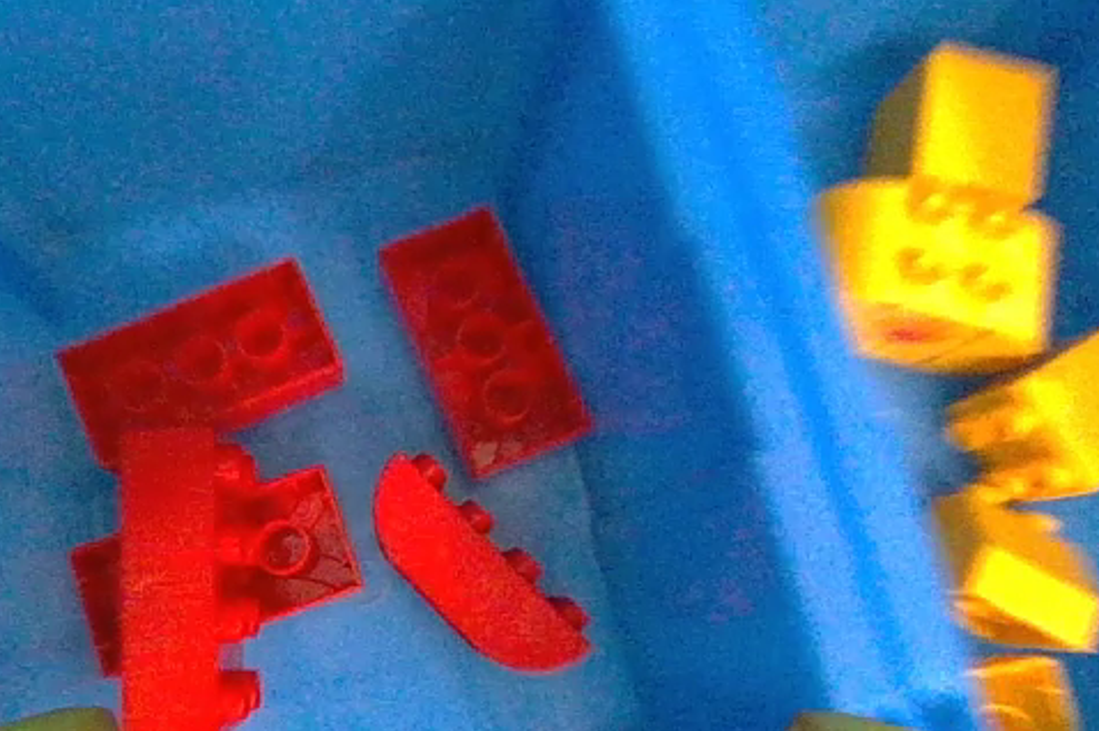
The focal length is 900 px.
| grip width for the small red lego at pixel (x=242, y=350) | 0.034 m |
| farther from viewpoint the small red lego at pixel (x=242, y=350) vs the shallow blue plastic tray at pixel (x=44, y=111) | the small red lego |
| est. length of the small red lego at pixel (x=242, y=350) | 0.063 m |
